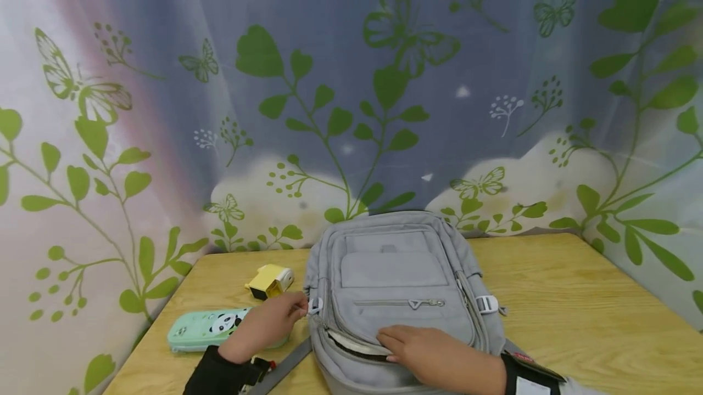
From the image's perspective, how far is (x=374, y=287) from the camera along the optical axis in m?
0.52

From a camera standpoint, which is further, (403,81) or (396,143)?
(396,143)

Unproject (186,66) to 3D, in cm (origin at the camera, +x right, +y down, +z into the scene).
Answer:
(-29.8, -26.4, 50.1)

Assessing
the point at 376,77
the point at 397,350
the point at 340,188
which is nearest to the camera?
the point at 397,350

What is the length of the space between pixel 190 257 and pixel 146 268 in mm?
127

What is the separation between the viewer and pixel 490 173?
60.1cm

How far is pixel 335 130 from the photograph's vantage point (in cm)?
54.1

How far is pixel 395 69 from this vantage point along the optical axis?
1.615 ft

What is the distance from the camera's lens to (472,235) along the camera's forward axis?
0.73 m

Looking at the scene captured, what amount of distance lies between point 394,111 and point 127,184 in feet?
1.86

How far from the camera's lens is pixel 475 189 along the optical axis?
2.067ft

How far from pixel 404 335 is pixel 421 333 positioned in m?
0.02

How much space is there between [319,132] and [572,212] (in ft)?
2.13

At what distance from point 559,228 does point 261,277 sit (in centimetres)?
74.4

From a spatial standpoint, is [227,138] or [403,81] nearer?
[403,81]

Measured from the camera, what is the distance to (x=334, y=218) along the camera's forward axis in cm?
69.5

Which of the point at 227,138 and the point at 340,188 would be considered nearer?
the point at 227,138

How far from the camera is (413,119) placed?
1.797 feet

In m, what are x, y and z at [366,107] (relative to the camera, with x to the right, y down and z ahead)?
(0.029, -0.191, 0.528)

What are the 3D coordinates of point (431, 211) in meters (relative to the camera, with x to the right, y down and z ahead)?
(0.199, 0.039, 0.692)

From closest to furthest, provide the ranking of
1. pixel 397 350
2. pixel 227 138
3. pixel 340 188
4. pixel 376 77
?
pixel 397 350, pixel 376 77, pixel 227 138, pixel 340 188

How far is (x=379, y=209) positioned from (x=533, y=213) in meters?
0.37

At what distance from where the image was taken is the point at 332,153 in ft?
1.87
